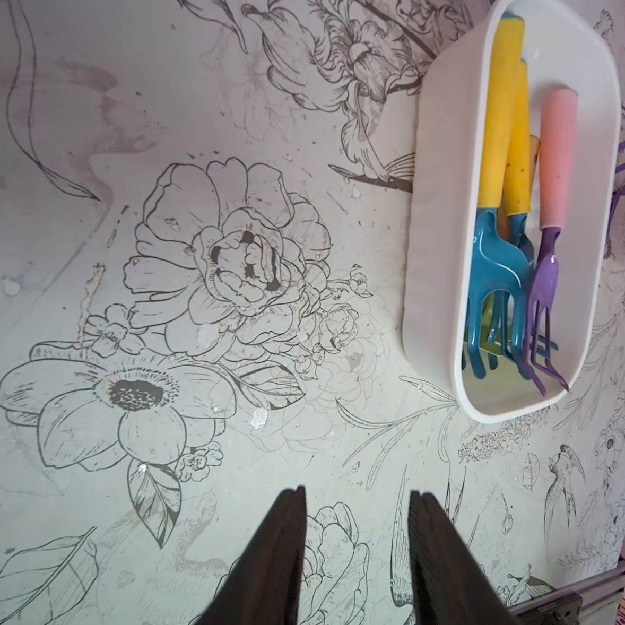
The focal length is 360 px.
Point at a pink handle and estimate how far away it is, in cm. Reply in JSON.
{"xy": [558, 114], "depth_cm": 27.5}
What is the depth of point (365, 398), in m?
0.257
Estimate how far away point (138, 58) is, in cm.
16.1
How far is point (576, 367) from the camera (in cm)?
28.8
